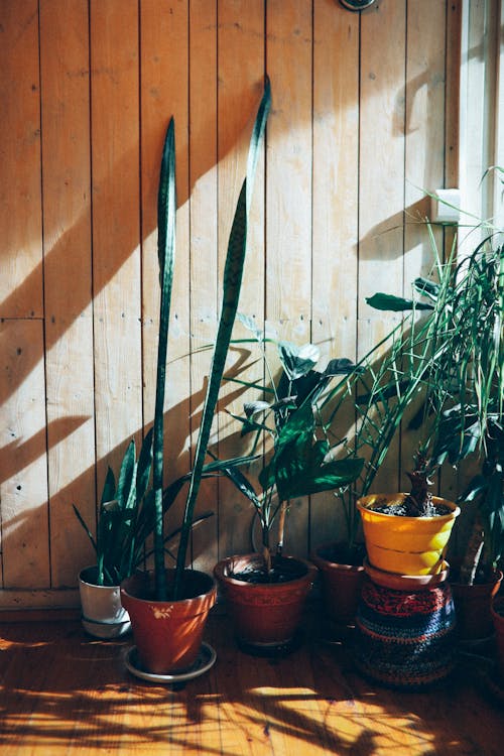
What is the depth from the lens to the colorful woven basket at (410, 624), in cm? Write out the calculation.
Edge pixels: (404, 589), (405, 688)
Actual size across the view ≈ 28.6 cm
Size in pixels = √((405 - 404)² + (688 - 589)²) = 99 px
Focal length ≈ 710 px
Distance = focal length · actual size / size in pixels = 710 · 28.6 / 99 = 205.1 cm
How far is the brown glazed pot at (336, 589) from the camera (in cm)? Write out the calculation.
Edge pixels: (344, 543), (338, 625)
Actual size across the view ≈ 27.6 cm
Size in pixels = √((344 - 338)² + (625 - 543)²) = 82 px
Distance = focal length · actual size / size in pixels = 710 · 27.6 / 82 = 239.0 cm
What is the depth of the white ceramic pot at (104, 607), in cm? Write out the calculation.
Edge pixels: (95, 566), (108, 640)
Actual size across the view ≈ 24.7 cm
Size in pixels = √((108 - 95)² + (640 - 566)²) = 75 px
Distance = focal length · actual size / size in pixels = 710 · 24.7 / 75 = 233.8 cm
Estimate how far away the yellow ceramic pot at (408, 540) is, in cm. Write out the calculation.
Edge pixels: (358, 510), (459, 510)
Actual size across the view ≈ 29.4 cm
Size in pixels = 459 - 358 = 101 px
Distance = focal length · actual size / size in pixels = 710 · 29.4 / 101 = 206.7 cm
